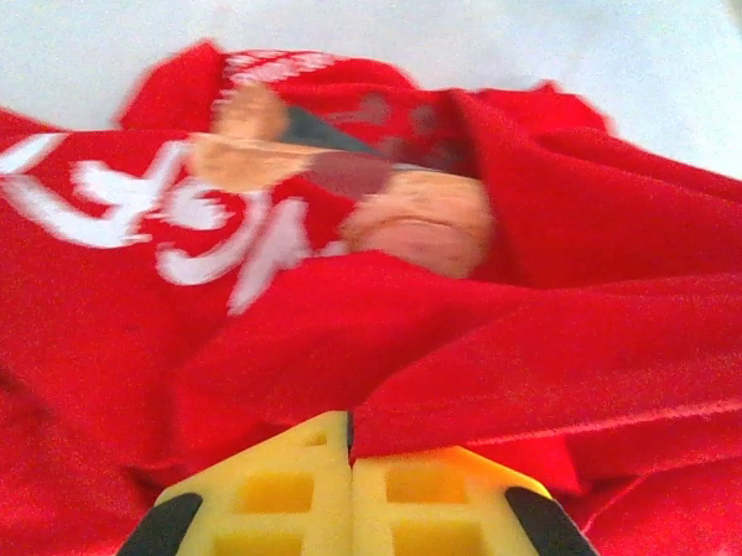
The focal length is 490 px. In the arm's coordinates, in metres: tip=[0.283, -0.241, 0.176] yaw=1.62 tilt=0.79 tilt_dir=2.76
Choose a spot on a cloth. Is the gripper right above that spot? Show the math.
Cloth: pixel (129, 351)
Spot straight below the gripper: (272, 418)
Gap right in the picture ≈ -0.045 m
Gap up in the picture ≈ 0.023 m
Picture right, in the arm's axes = (cos(yaw), sin(yaw)) = (cos(1.62), sin(1.62)) = (-0.049, 0.999)
Picture up, in the arm's axes = (-sin(yaw), cos(yaw)) = (-0.999, -0.049)
Move = gap right × picture right + gap up × picture up = -0.045 × (-0.049, 0.999) + 0.023 × (-0.999, -0.049) = (-0.021, -0.046) m
Goal = tip + move = (0.283, -0.241) + (-0.021, -0.046) = (0.262, -0.287) m
Length of the move = √((-0.021)² + (-0.046)²) = 0.051 m
Lined up (within 0.02 m)? 0.051 ≥ 0.02, so no
